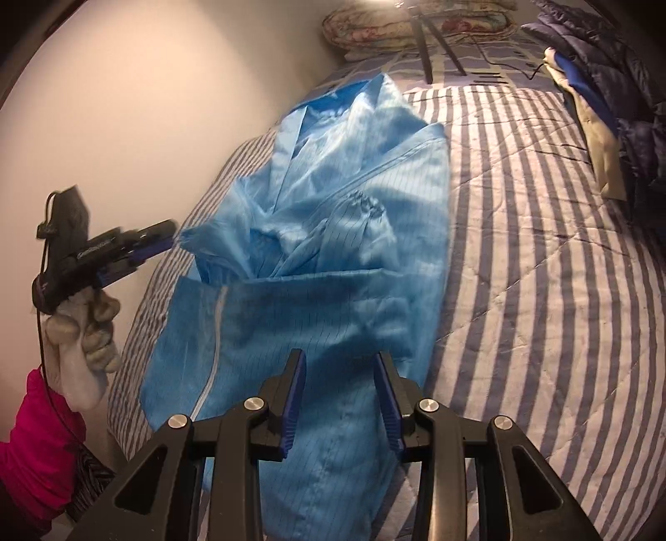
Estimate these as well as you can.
1. At which pixel can you see a blue coat, and how far away, in inches?
[333, 257], 7.4 in
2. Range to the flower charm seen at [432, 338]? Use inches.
not in the image
3. Where in the image do you see a striped quilt, and how far from the camera (in inches)?
[542, 271], 5.4 in
